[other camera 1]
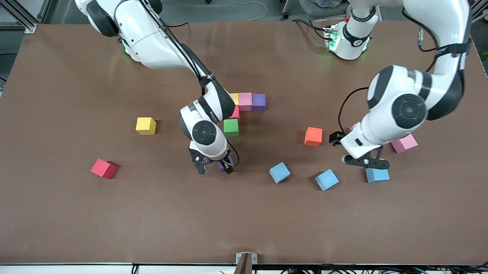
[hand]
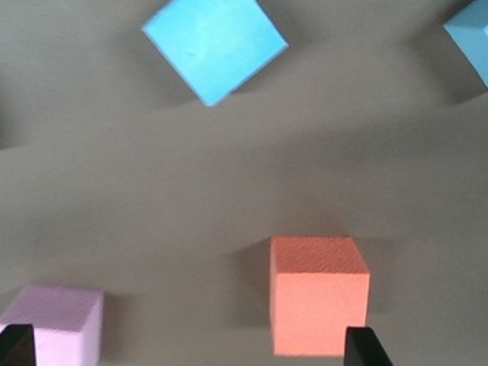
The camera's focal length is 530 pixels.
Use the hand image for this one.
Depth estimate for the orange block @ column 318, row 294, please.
34.3 cm
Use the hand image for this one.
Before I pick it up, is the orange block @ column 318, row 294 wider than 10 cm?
no
